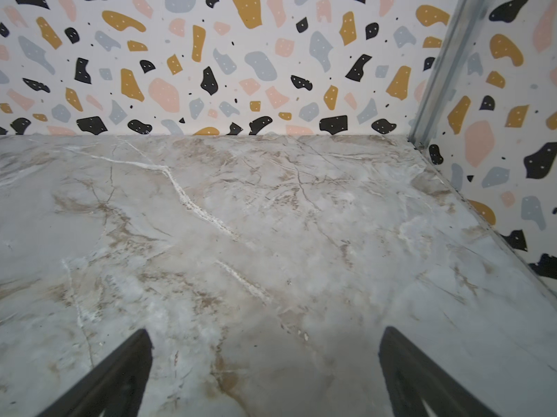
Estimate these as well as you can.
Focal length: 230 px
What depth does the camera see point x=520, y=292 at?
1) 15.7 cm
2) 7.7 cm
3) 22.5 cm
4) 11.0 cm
3)
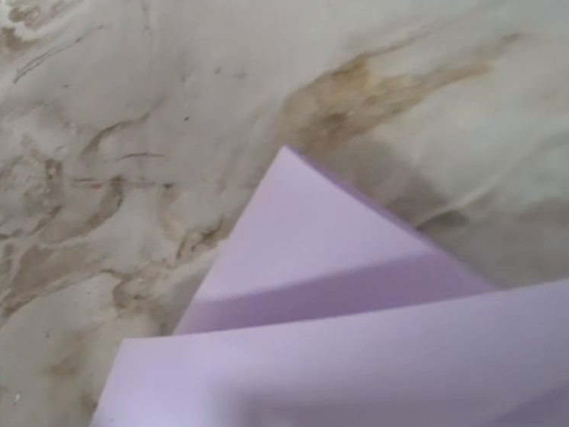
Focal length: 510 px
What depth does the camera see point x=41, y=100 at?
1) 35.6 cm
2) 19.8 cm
2)
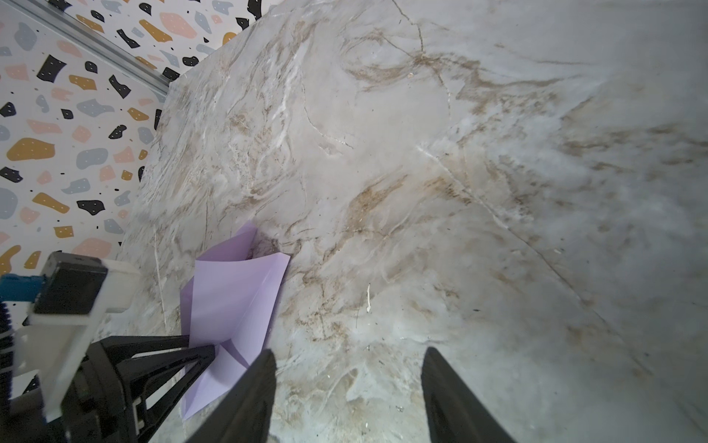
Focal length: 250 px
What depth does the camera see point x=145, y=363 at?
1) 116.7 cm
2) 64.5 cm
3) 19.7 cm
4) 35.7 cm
3)
